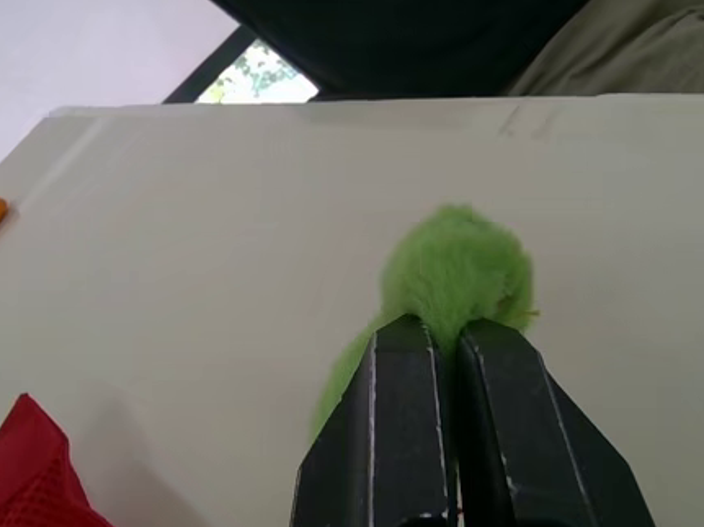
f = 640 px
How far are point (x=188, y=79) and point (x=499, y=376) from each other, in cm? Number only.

91.0

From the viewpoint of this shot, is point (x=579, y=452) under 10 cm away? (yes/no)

yes

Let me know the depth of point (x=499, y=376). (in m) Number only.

0.072

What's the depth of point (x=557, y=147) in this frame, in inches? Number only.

9.1

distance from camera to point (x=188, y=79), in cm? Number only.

90.7

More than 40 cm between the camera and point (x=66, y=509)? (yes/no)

no

